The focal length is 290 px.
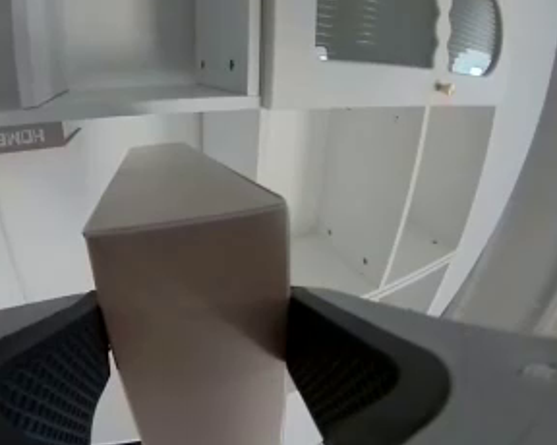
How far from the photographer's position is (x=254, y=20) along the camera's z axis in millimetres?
269

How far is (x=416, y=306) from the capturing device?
958 mm

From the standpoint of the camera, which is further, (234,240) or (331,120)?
(331,120)

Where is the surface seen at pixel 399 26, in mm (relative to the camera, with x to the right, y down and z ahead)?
(192, -272, 364)

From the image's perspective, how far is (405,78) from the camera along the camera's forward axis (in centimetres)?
40.1

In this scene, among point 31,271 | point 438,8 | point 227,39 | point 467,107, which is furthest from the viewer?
point 467,107

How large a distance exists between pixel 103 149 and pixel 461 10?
2.348 feet

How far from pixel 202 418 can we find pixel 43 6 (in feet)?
1.360

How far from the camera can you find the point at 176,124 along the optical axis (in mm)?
516

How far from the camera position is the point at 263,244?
8.5 cm

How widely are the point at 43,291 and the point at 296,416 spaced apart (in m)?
1.482

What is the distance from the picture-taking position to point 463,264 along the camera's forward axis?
5.446ft

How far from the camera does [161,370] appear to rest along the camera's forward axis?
0.289ft

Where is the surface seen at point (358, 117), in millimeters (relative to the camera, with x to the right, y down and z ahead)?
(180, -219, 608)

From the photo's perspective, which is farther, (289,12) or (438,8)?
(438,8)

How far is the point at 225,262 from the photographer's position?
83mm

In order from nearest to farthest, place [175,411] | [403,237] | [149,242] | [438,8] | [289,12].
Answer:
[149,242]
[175,411]
[289,12]
[438,8]
[403,237]

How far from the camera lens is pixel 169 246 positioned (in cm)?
7.6

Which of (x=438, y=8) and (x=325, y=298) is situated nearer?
(x=325, y=298)

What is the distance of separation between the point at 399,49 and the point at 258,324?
0.442 metres

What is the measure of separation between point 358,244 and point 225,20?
0.558 m

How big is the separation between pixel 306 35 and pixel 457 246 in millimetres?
753

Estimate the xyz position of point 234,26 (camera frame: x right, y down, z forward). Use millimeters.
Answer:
(-44, -234, 296)
